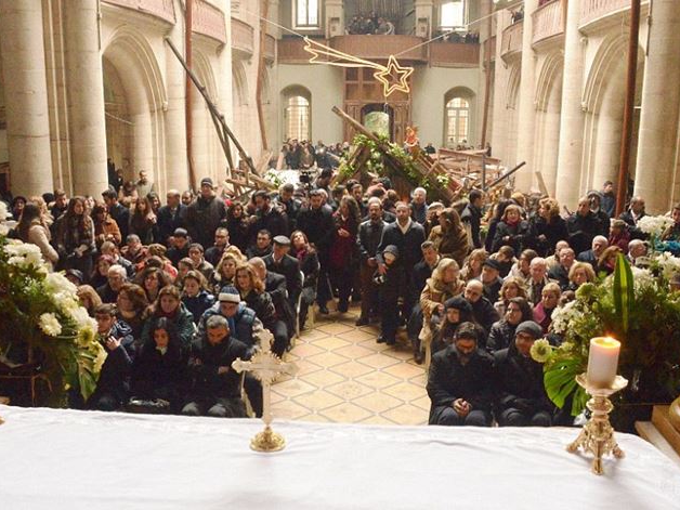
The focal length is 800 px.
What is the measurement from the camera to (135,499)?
8.50ft

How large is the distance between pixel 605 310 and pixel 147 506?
222 cm

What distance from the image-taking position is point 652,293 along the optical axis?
12.2ft

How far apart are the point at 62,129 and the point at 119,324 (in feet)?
20.3

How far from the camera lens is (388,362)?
826 centimetres

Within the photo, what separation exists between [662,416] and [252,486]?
5.87ft

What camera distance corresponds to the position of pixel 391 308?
28.8ft

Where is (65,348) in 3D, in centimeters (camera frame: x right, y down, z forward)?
(-148, 50, 431)

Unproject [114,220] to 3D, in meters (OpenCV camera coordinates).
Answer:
(-2.83, -0.43, 10.04)

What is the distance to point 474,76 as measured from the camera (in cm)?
3183

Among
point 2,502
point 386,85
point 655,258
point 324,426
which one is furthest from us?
point 386,85

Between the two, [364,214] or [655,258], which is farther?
[364,214]

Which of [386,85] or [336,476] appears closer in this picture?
[336,476]

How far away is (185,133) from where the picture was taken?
16588mm

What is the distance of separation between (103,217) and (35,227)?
4.70ft

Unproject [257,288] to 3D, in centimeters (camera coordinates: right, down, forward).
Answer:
(-77, 31, 750)

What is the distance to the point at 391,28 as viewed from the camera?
107ft

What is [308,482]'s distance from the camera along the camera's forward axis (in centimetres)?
269

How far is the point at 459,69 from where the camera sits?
31.8 m

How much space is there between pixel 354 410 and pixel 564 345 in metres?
3.46

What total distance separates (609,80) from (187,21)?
824 cm

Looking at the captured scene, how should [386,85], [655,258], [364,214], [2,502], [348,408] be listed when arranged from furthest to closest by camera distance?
[386,85]
[364,214]
[348,408]
[655,258]
[2,502]

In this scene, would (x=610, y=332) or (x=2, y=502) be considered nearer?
(x=2, y=502)
